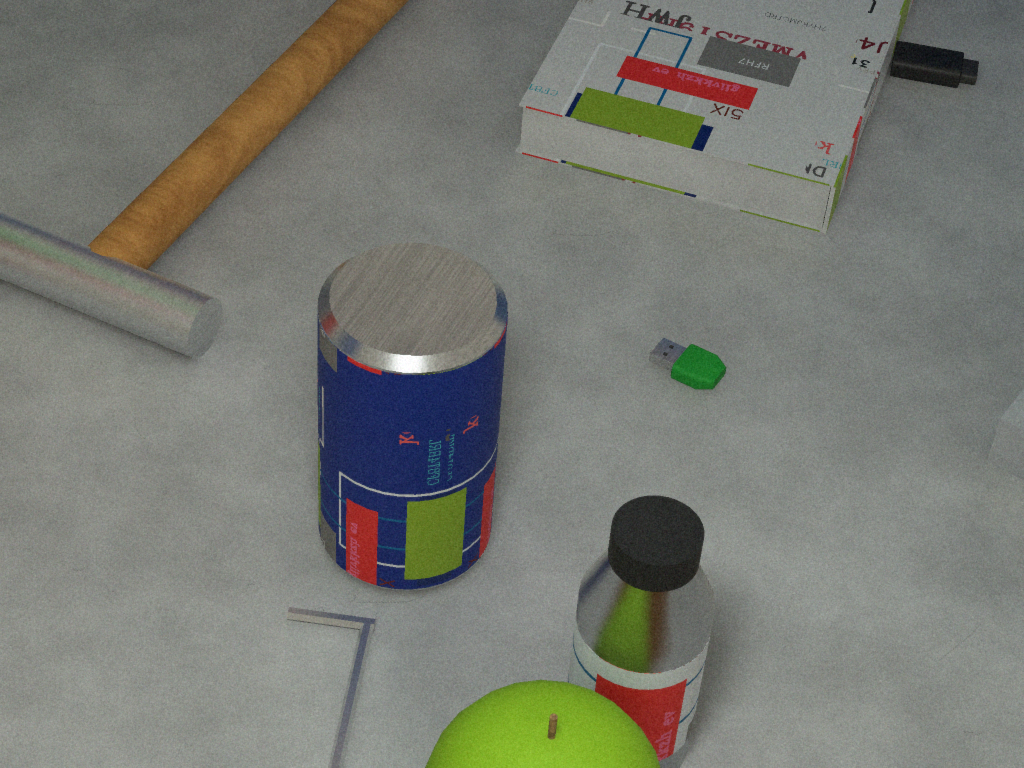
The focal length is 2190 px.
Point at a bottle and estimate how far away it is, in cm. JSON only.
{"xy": [647, 621], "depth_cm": 70.3}
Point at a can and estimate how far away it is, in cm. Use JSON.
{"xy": [408, 413], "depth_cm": 74.8}
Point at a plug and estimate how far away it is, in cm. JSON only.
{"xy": [932, 65], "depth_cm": 106.0}
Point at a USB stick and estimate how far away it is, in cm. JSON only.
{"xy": [689, 364], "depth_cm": 90.4}
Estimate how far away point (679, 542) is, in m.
0.696
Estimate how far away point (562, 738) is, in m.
0.685
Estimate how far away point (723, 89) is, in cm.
100.7
